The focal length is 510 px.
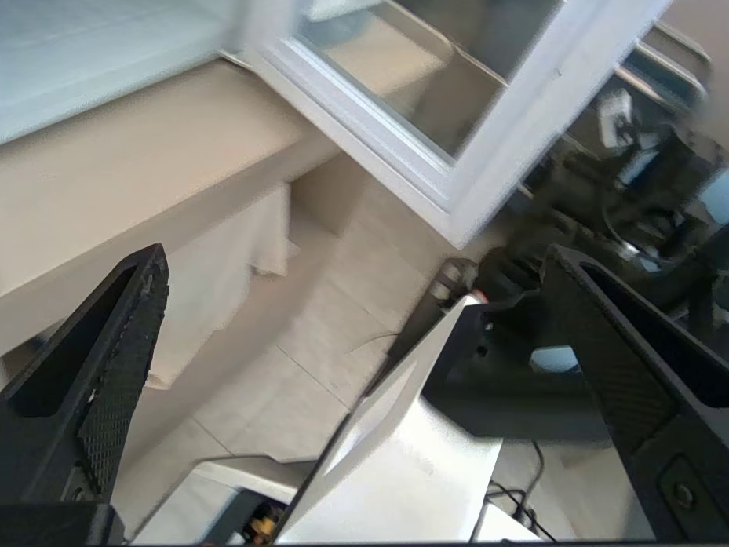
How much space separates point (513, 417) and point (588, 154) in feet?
1.167

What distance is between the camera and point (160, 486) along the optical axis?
3.707ft

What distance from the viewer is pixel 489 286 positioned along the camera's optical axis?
0.662 metres

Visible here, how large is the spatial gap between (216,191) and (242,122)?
11.4 centimetres

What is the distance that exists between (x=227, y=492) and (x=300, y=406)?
42.5 cm

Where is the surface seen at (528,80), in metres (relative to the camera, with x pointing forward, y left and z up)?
(0.443, -0.136, 0.161)

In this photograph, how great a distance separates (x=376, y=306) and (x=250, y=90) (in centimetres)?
117.3

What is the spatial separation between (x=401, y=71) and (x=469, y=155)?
0.420m

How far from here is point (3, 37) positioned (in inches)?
17.94

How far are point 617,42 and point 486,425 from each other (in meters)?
0.297

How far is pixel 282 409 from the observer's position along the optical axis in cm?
138.8

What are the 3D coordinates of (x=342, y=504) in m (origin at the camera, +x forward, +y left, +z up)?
(0.341, 0.015, -0.154)

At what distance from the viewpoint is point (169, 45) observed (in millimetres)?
558

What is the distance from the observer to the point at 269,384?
4.610ft

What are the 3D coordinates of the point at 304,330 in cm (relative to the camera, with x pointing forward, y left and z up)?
(156.3, 18.4, -17.4)

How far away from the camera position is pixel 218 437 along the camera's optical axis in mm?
1255

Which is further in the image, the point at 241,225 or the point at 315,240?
the point at 315,240

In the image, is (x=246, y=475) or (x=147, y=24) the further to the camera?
(x=246, y=475)

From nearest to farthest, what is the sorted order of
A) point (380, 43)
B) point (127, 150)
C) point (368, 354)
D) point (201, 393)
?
1. point (127, 150)
2. point (380, 43)
3. point (201, 393)
4. point (368, 354)

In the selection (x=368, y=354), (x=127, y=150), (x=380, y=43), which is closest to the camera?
(x=127, y=150)

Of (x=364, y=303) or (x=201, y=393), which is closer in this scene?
(x=201, y=393)

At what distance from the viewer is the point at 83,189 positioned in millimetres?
455

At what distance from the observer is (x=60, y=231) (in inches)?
16.54
